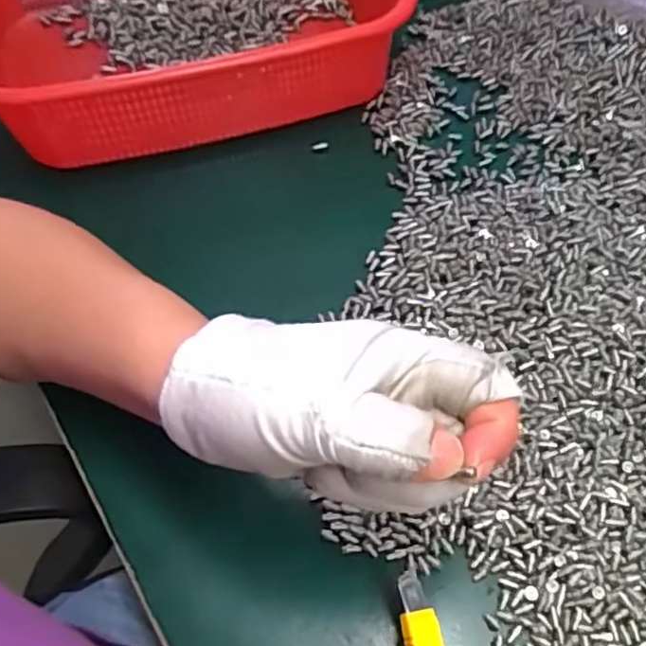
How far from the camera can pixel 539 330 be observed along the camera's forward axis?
0.357m

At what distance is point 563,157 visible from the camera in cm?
45.2

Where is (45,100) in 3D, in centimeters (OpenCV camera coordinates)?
(-14.8, -11.9, 40.7)

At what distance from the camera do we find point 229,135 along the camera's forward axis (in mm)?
474

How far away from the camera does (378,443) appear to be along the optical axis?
186 mm

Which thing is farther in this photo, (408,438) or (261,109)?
(261,109)

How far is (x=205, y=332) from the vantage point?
232mm

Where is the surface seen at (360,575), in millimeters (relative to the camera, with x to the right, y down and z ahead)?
(19, 124, 310)

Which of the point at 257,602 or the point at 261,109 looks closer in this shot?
the point at 257,602

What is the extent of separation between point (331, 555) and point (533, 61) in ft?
1.272

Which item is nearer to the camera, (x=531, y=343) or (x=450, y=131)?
(x=531, y=343)

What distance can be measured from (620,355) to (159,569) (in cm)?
26.7

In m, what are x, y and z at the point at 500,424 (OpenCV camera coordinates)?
(0.057, 0.033, 0.201)

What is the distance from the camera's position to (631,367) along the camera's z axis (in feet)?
1.125

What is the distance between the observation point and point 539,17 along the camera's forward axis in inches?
20.08

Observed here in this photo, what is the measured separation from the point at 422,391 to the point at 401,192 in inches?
10.12

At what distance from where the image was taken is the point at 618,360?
34.5 cm

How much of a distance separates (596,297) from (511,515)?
0.145m

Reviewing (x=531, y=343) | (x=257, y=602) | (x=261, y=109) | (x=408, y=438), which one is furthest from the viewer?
(x=261, y=109)

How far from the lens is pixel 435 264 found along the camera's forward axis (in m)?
0.404

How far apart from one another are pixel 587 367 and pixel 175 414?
22.7 centimetres

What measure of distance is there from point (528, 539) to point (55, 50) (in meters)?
0.473

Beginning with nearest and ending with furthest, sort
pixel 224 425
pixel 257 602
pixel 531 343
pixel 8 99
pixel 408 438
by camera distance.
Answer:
pixel 408 438, pixel 224 425, pixel 257 602, pixel 531 343, pixel 8 99
